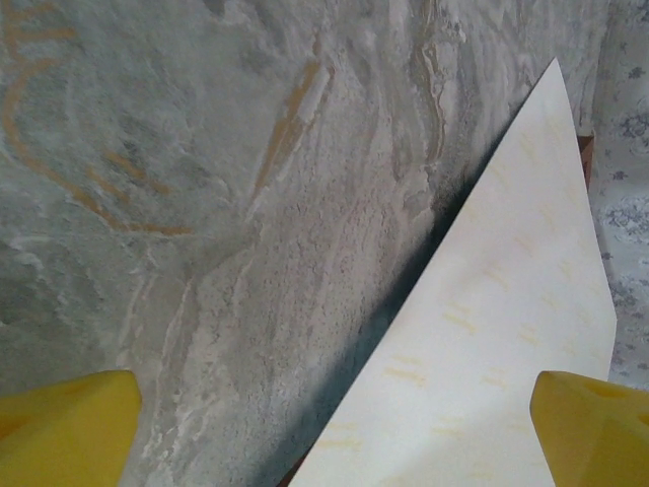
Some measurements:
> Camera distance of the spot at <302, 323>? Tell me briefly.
Somewhere near 150mm.
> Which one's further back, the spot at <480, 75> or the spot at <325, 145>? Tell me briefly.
The spot at <480, 75>.
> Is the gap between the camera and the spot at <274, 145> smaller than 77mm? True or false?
false
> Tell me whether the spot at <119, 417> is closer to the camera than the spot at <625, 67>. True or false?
true
